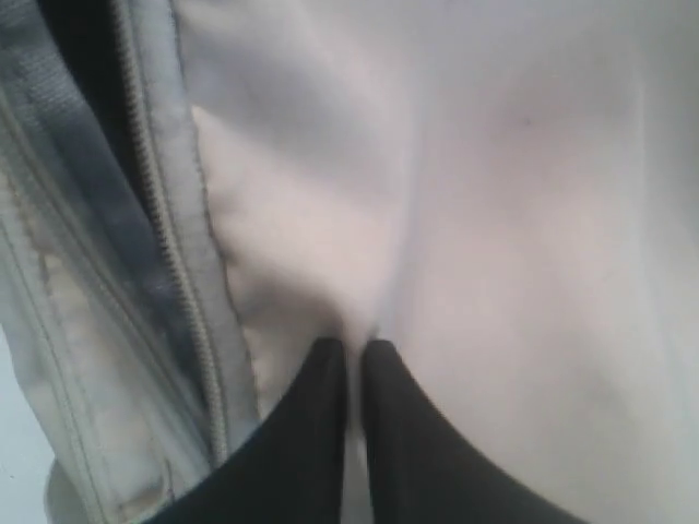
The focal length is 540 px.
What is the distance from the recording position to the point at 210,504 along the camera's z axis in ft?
0.206

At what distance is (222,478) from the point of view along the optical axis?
70 millimetres

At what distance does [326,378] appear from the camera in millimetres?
98

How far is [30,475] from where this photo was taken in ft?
0.902

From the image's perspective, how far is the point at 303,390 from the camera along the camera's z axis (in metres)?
0.094

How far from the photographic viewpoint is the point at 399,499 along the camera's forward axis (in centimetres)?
6.5

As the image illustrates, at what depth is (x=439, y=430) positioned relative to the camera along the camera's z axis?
0.082 m

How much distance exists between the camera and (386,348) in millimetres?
112

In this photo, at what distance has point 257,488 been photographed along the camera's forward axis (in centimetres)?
6.6
